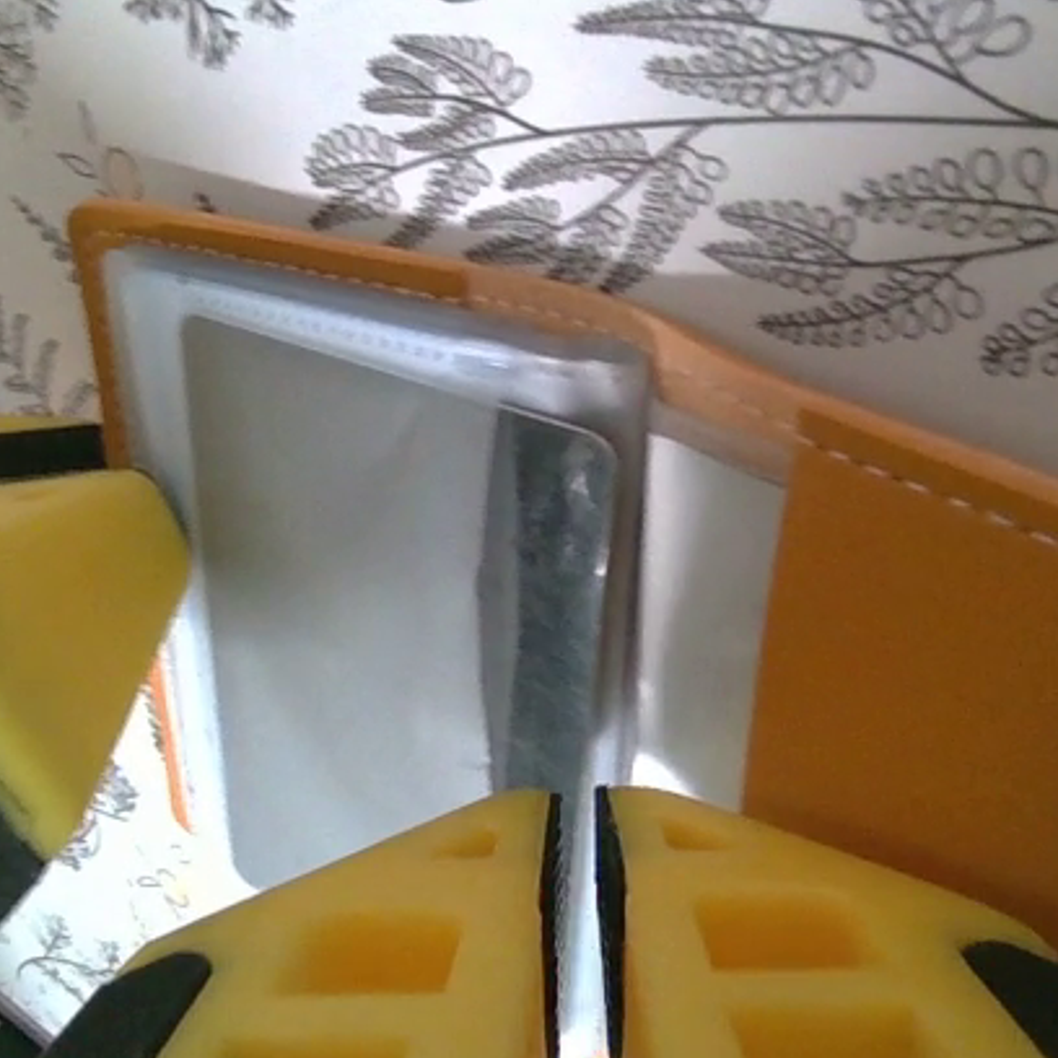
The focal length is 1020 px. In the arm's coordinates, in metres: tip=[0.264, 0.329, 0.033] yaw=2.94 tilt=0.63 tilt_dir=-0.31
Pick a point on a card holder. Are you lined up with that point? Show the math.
Card holder: at (1028, 683)
Where the gripper would land, going straight down: (660, 751)
Error right in the image ≈ 0.033 m
Error up in the image ≈ 0.026 m
Image right, in the arm's axes = (cos(yaw), sin(yaw)) = (cos(2.94), sin(2.94)) = (-0.980, 0.200)
Image up, in the arm's axes = (-sin(yaw), cos(yaw)) = (-0.200, -0.980)
Move = error right × image right + error up × image up = 0.033 × (-0.980, 0.200) + 0.026 × (-0.200, -0.980) = (-0.038, -0.019) m
New position = tip + move = (0.264, 0.329) + (-0.038, -0.019) = (0.226, 0.310) m
Distance to move = √((-0.038)² + (-0.019)²) = 0.042 m
Lined up (within 0.02 m)? 0.042 ≥ 0.02, so no
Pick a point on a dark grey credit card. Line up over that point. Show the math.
Dark grey credit card: at (561, 579)
Where the gripper would land, going straight down: (660, 751)
Error right in the image ≈ -0.007 m
Error up in the image ≈ 0.021 m
Image right, in the arm's axes = (cos(yaw), sin(yaw)) = (cos(2.94), sin(2.94)) = (-0.980, 0.200)
Image up, in the arm's axes = (-sin(yaw), cos(yaw)) = (-0.200, -0.980)
Move = error right × image right + error up × image up = -0.007 × (-0.980, 0.200) + 0.021 × (-0.200, -0.980) = (0.003, -0.022) m
New position = tip + move = (0.264, 0.329) + (0.003, -0.022) = (0.267, 0.307) m
Distance to move = √(0.003² + (-0.022)²) = 0.022 m
Lined up already (within 0.02 m)? 0.022 ≥ 0.02, so no
